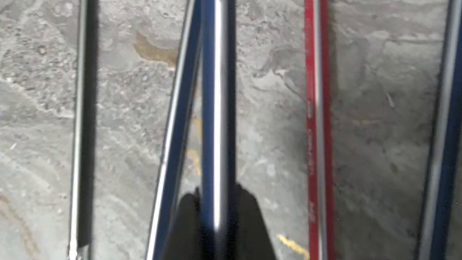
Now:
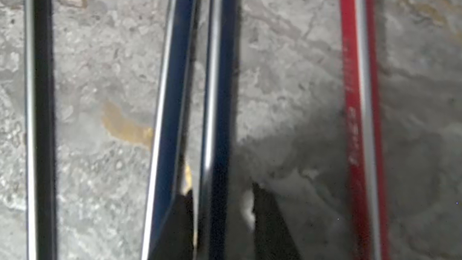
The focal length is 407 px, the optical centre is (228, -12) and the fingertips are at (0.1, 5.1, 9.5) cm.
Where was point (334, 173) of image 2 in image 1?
[297, 70]
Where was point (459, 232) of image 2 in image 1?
[376, 102]
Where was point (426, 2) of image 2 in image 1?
out of view
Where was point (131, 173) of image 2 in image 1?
[154, 83]
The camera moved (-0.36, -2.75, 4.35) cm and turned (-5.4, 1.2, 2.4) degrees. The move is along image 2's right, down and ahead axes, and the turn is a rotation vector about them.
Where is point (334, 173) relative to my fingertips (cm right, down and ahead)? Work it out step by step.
Same point in image 1: (297, 70)
Lens distortion: small
With the camera's turn undone = (297, 70) rotated by (5.4, -1.2, -2.4) degrees = (290, 28)
Disparity in y = 28 - 173 = -145 px
Pixels from centre = 28 - (-12) = 40 px
Depth = (focal length * move down - pixels from centre * move ahead) / disparity = (407 * (-2.75) - 40 * 4.35) / (-145) = (-1119.25 - 174) / (-145) = -1293.25 / (-145) = 8.9 cm
Right of the camera ≈ 2.3 cm
Down from the camera ≈ 3.8 cm
Offset = (right, down, depth) - fingertips = (2.3, 3.8, 8.9) - (0.1, 5.1, 9.5) = (2.2, -1.3, -0.6) cm
Between the fingers? maybe
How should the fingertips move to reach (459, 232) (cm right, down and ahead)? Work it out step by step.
Same point in image 1: (376, 102)
Lens distortion: small
With the camera's turn undone = (376, 102) rotated by (5.4, -1.2, -2.4) degrees = (367, 55)
Disparity in y = 55 - 232 = -177 px
Pixels from centre = 55 - (-12) = 67 px
Depth = (focal length * move down - pixels from centre * move ahead) / disparity = (407 * (-2.75) - 67 * 4.35) / (-177) = (-1119.25 - 291.45) / (-177) = -1410.7 / (-177) = 8.0 cm
Right of the camera ≈ 4.5 cm
Down from the camera ≈ 4.5 cm
Offset = (right, down, depth) - fingertips = (4.5, 4.5, 8.0) - (0.1, 5.1, 9.5) = (4.4, -0.6, -1.5) cm
Between the fingers? maybe
